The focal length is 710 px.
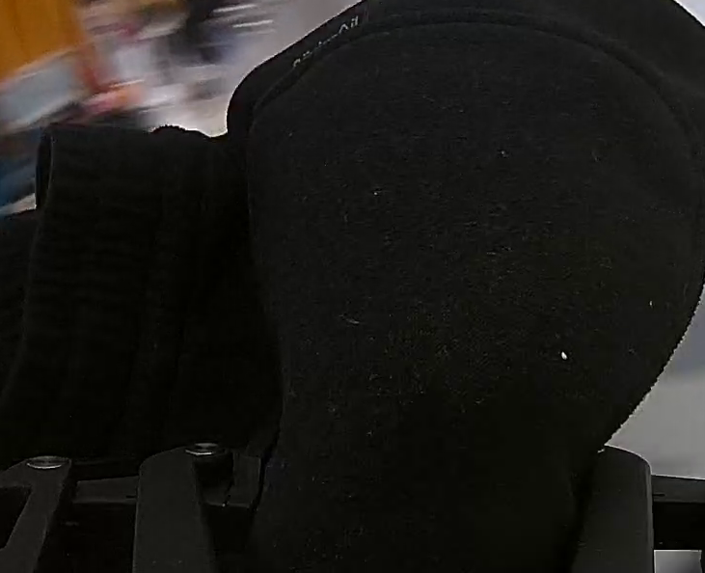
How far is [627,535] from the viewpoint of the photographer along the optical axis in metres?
0.073

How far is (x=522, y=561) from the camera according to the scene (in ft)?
0.259

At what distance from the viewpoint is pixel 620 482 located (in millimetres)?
84

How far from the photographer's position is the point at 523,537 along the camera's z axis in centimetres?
8.0

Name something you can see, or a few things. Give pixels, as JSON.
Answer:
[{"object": "ribbed knit", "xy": [109, 267]}]

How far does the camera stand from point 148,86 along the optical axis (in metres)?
1.045

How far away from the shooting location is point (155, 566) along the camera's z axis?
0.069 m

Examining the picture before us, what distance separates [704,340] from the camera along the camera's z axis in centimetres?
45.1

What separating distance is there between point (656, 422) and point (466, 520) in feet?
1.249

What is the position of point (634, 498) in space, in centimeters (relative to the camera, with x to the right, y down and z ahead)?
(3.4, 2.6, 8.1)

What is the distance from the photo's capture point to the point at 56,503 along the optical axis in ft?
0.264

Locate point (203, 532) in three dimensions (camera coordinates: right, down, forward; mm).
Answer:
(-16, 27, 75)
